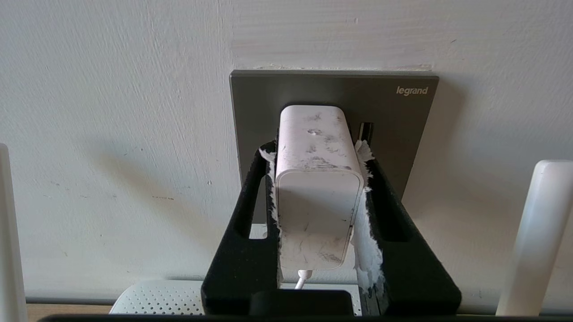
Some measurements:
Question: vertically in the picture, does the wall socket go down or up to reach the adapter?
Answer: Down

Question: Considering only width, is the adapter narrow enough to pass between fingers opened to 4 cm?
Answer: Yes

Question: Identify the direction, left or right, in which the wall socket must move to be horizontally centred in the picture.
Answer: Left

